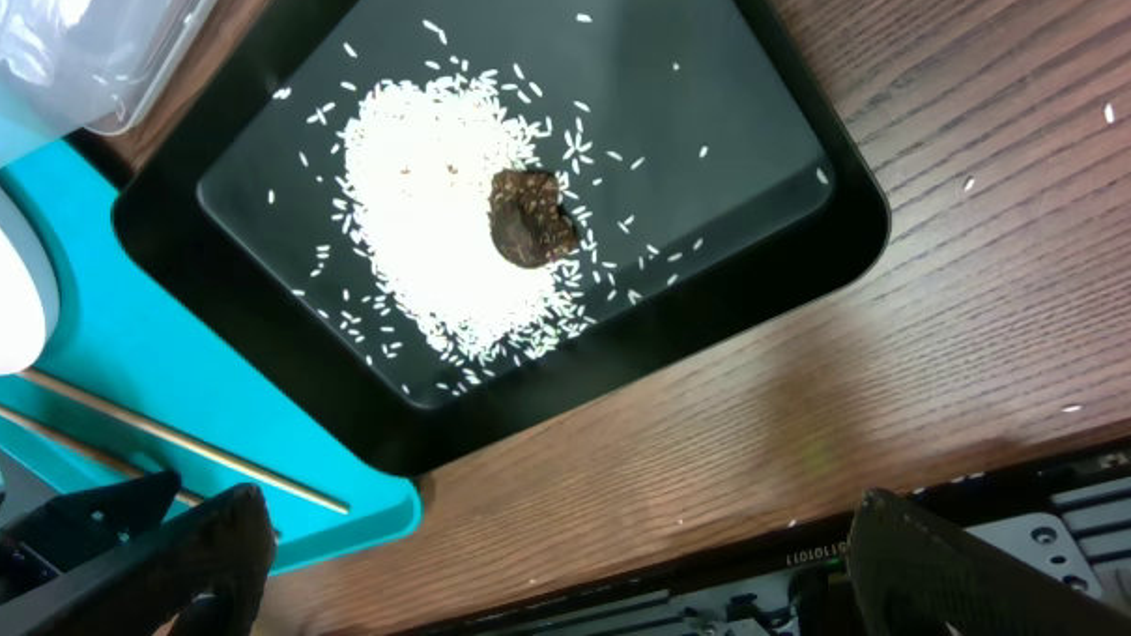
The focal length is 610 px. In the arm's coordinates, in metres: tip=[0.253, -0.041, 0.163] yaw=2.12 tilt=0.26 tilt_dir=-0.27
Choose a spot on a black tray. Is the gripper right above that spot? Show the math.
Black tray: at (806, 242)
Going straight down, the gripper lands at: (645, 139)
Offset right in the image ≈ 0.065 m
Offset up in the image ≈ -0.033 m
Image right, in the arm's axes = (cos(yaw), sin(yaw)) = (cos(2.12), sin(2.12)) = (-0.522, 0.853)
Image up, in the arm's axes = (-sin(yaw), cos(yaw)) = (-0.853, -0.522)
Move = offset right × image right + offset up × image up = 0.065 × (-0.522, 0.853) + (-0.033) × (-0.853, -0.522) = (-0.006, 0.073) m
Target = tip + move = (0.253, -0.041) + (-0.006, 0.073) = (0.247, 0.032) m
Distance to move = √((-0.006)² + 0.073²) = 0.073 m
Lined up (within 0.02 m)? 0.073 ≥ 0.02, so no
